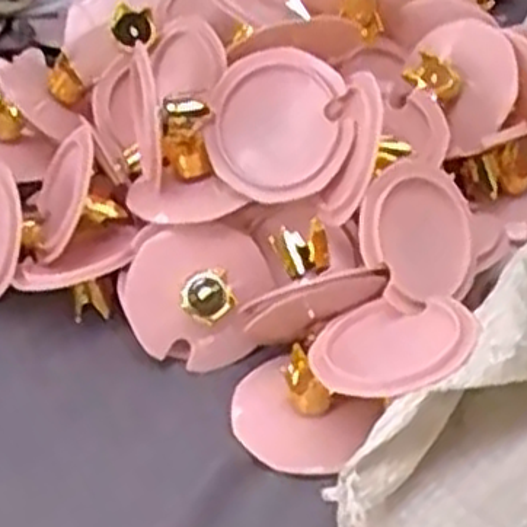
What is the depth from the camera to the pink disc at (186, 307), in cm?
50.9
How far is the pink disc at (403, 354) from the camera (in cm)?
45.3
